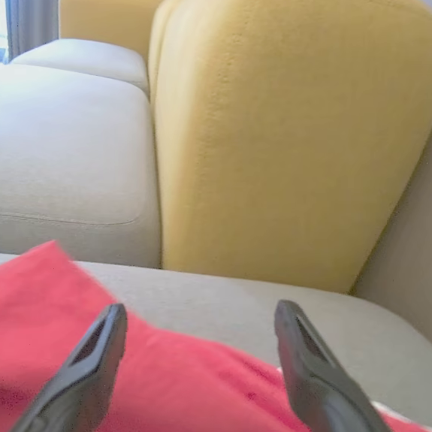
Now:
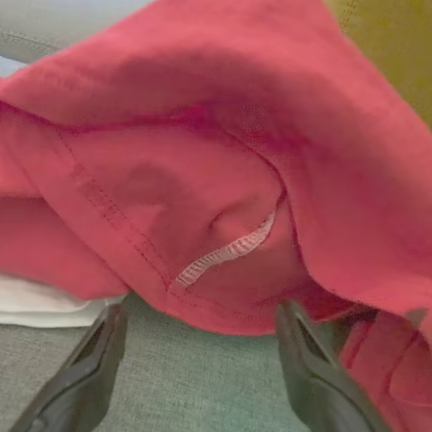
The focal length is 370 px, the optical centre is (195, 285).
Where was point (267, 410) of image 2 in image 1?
out of view
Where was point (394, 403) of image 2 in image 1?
out of view
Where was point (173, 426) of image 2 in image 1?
out of view
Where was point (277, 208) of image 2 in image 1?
out of view
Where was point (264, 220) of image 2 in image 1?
out of view
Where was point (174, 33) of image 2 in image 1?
out of view
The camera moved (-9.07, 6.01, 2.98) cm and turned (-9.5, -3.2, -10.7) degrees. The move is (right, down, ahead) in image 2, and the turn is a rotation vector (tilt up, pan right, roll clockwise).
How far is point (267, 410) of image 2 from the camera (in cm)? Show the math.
Match in image 1: out of view, so can't triangulate
Estimated depth ≈ 15.1 cm
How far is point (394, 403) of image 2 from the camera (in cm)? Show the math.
Match in image 1: out of view, so can't triangulate
Estimated depth ≈ 14.6 cm
